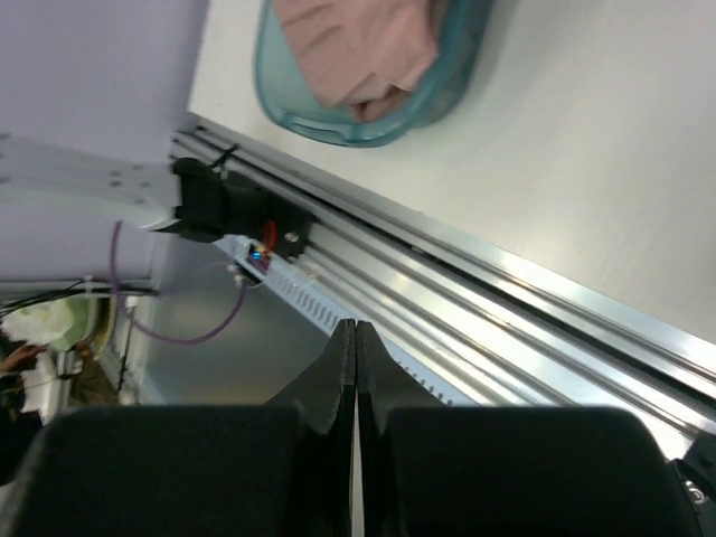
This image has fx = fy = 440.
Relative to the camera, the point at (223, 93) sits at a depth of 66.8 centimeters.
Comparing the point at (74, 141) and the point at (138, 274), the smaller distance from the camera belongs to the point at (74, 141).
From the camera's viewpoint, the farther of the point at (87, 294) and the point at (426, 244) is the point at (87, 294).
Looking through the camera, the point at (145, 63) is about 70.1 centimeters away.
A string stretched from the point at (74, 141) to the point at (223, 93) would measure 24.8 centimeters.
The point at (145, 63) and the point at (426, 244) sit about 58.1 centimeters from each other.
